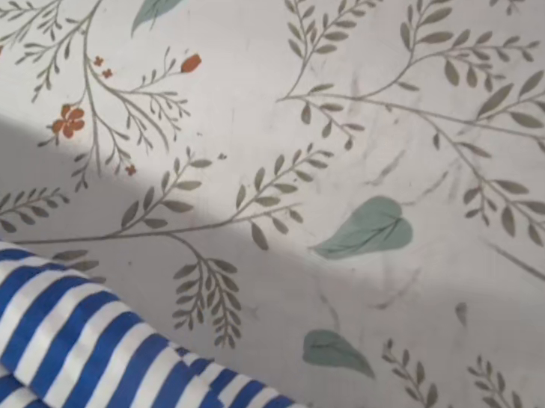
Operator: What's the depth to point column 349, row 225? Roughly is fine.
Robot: About 18 centimetres.
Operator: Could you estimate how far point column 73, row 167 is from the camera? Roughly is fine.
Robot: About 19 centimetres.
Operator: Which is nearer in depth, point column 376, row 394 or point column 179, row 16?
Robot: Point column 376, row 394.
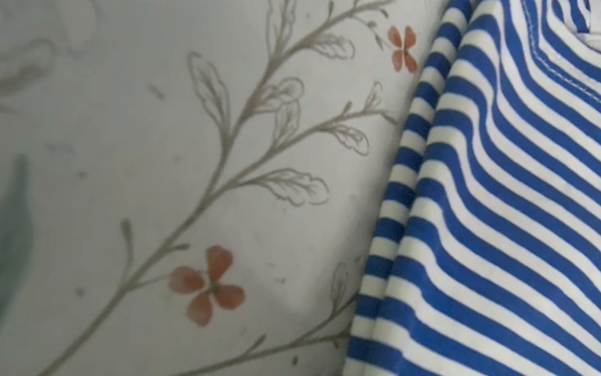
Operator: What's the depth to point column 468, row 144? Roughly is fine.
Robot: About 11 centimetres.
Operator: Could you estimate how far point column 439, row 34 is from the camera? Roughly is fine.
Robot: About 11 centimetres.
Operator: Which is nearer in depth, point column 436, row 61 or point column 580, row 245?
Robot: Point column 436, row 61.
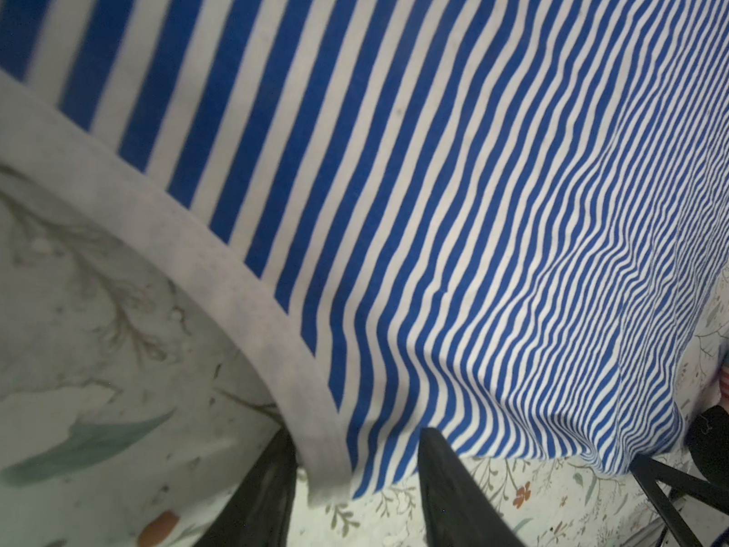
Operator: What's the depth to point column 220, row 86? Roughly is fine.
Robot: About 6 centimetres.
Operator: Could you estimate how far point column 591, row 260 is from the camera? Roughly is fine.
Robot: About 16 centimetres.
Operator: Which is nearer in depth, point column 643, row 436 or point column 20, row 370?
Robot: Point column 20, row 370.
